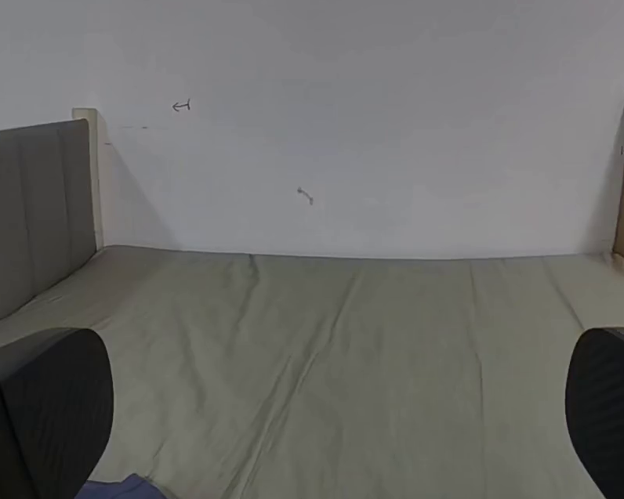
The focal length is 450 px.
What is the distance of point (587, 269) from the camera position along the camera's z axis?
3.465ft

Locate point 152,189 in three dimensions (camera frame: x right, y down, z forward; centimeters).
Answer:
(-43.8, -14.8, 117.3)

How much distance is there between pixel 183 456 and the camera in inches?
20.60

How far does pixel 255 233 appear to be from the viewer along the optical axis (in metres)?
1.199

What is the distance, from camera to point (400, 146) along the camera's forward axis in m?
1.104

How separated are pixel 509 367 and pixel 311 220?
650 millimetres

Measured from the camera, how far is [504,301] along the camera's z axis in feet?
3.030

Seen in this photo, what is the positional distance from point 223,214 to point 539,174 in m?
0.873

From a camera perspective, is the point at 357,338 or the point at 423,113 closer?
the point at 357,338

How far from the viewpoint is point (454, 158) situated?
3.638 ft

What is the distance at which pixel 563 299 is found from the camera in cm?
90.7

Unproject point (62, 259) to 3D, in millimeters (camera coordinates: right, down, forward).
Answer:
(-598, 54, 985)

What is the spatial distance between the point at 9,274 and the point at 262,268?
59.0 centimetres

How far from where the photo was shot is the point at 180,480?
484mm

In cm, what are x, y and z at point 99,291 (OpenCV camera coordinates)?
(-46.9, 11.2, 93.9)

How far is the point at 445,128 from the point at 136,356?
2.908ft

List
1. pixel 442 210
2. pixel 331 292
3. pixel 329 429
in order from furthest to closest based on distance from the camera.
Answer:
pixel 442 210 > pixel 331 292 > pixel 329 429

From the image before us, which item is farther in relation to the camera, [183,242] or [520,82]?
[183,242]

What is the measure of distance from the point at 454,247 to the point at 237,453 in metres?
0.850

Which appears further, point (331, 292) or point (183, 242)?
point (183, 242)

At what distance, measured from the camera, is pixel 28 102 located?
3.625ft

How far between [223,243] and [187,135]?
30.4 centimetres

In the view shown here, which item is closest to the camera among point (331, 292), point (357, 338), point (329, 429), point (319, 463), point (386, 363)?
point (319, 463)
